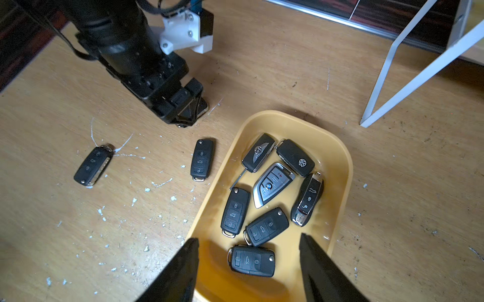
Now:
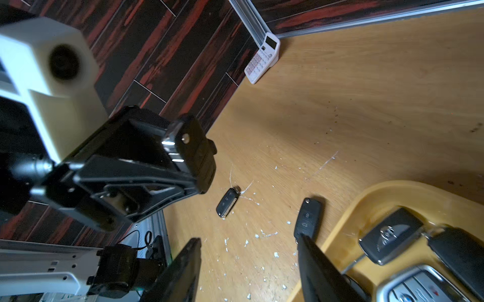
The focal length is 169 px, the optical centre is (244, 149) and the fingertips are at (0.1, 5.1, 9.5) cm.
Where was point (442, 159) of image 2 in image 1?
[281, 103]
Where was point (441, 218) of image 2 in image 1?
[282, 135]
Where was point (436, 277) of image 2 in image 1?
[280, 167]
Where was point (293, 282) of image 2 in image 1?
[193, 213]
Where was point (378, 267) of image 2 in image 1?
[253, 174]
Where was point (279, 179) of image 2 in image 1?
[168, 128]
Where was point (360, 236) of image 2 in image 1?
[242, 158]
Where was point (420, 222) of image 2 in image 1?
[273, 140]
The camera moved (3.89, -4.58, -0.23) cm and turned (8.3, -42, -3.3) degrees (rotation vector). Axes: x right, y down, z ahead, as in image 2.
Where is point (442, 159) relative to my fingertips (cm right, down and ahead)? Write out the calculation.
Match in image 1: (281, 103)
Lens distortion: small, but non-square pixels can throw off triangulation
Depth by eye ≈ 20.7 cm
Right of the camera = (x - centre x) * depth / focal length = (442 - 244) * 20.7 / 169 = 24.3 cm
Down from the camera = (y - centre y) * depth / focal length = (159 - 149) * 20.7 / 169 = 1.2 cm
From the fingertips = (right, down, depth) - fingertips = (24.3, 1.2, 20.7) - (0.1, 5.1, 9.5) = (24.2, -3.9, 11.2) cm
If I closed now, would that point be between the fingertips? no
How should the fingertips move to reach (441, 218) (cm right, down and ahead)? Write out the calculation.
Match in image 1: (282, 135)
Lens distortion: small, but non-square pixels can throw off triangulation
Depth by eye ≈ 18.1 cm
Right of the camera ≈ 21.1 cm
Down from the camera ≈ 6.9 cm
From the fingertips = (right, down, depth) - fingertips = (21.1, 6.9, 18.1) - (0.1, 5.1, 9.5) = (21.0, 1.8, 8.6) cm
If I closed now, would that point be between the fingertips? no
